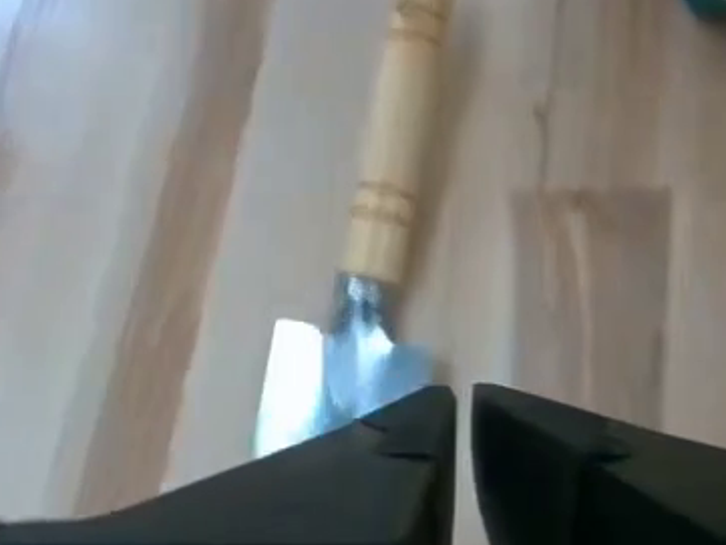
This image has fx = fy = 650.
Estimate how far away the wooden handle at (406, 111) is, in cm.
17.9
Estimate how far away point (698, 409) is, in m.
0.15
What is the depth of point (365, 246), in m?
0.17
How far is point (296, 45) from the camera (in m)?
0.22
